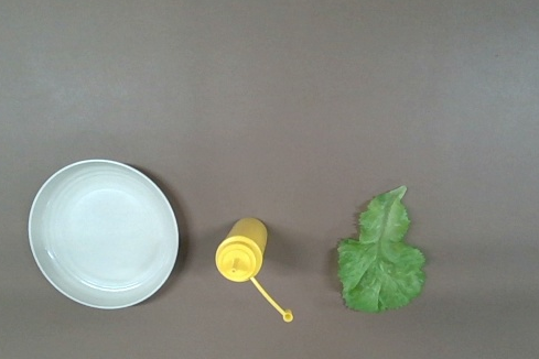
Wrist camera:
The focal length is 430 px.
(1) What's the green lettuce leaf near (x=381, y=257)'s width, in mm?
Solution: ~97 mm
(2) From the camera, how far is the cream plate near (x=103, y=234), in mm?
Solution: ~570 mm
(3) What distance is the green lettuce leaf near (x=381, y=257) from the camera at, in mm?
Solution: ~546 mm
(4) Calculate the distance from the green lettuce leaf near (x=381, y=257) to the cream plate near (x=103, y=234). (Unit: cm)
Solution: ~36.9 cm
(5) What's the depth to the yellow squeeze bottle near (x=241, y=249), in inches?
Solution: ~16.5 in
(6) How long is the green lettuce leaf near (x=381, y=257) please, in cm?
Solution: ~13.9 cm
